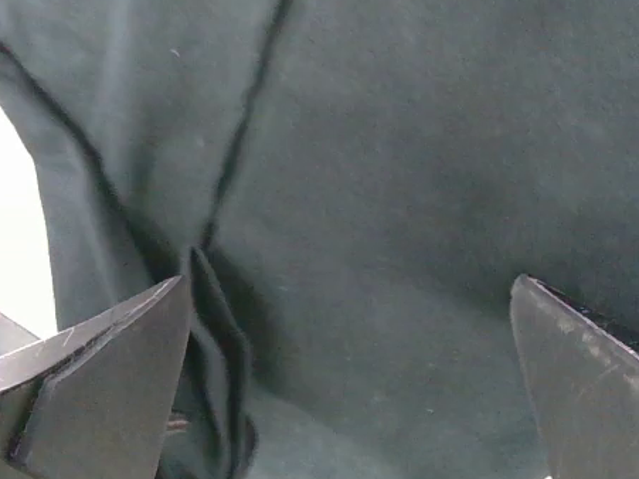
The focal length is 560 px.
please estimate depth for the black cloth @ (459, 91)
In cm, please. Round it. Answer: Roughly 13 centimeters from the viewpoint.
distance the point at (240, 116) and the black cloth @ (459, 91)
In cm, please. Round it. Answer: Roughly 6 centimeters.
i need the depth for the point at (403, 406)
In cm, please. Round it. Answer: It's 19 centimeters away.
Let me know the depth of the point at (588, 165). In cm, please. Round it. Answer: 12 centimeters or so.
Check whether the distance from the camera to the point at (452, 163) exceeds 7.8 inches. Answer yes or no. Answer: no
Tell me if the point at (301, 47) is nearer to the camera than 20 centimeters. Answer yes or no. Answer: yes
